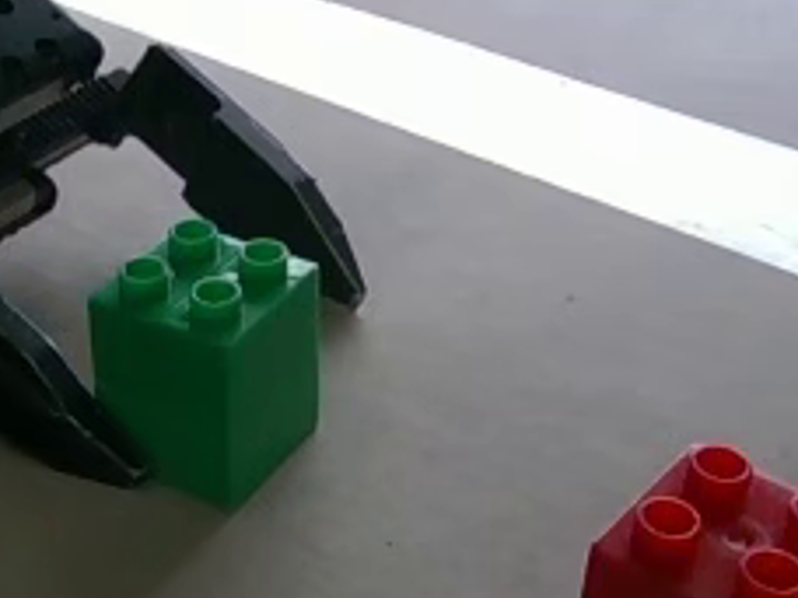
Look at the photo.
need width of the green cube Answer: 0.041 meters
What's the camera depth reading for the green cube? Answer: 0.241 meters
